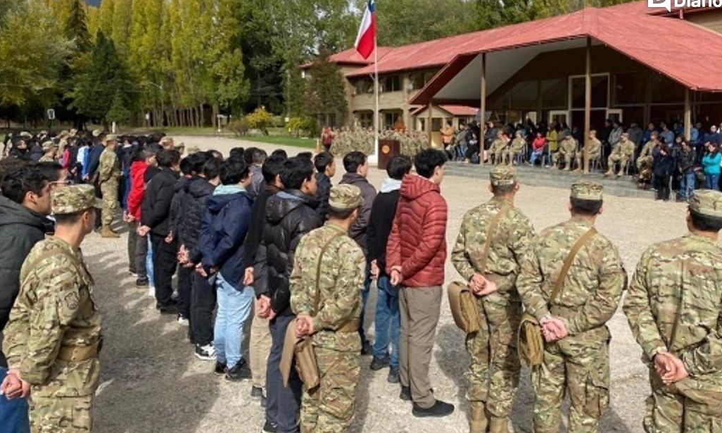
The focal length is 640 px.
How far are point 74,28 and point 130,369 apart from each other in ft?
230

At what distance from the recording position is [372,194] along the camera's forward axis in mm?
5782

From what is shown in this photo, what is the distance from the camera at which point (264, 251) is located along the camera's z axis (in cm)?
444

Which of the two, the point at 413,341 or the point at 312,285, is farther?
the point at 413,341

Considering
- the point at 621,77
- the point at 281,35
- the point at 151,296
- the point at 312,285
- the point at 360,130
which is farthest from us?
the point at 281,35

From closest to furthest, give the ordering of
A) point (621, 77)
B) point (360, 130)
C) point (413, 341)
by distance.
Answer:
point (413, 341), point (621, 77), point (360, 130)

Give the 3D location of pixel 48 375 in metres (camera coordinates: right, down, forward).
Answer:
(-1.45, 0.74, 3.03)

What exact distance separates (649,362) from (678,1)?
1043 inches

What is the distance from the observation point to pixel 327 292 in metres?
3.64

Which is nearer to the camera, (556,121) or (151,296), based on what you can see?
(151,296)

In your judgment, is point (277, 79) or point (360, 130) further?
point (277, 79)

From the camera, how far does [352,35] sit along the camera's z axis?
2294 inches

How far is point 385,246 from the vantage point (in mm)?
5267

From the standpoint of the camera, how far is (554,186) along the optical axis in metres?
19.3

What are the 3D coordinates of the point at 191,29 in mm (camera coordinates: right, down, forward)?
(-14727, -16172, 55713)

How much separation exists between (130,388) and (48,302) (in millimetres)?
2411

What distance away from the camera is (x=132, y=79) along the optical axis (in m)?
63.1

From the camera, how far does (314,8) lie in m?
58.5

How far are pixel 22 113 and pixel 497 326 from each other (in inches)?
2473

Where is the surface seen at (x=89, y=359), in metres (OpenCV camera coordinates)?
(-1.33, 0.70, 3.17)

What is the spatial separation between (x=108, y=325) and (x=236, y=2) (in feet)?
176

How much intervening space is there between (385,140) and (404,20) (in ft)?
120

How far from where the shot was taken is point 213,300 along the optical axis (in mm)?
5755
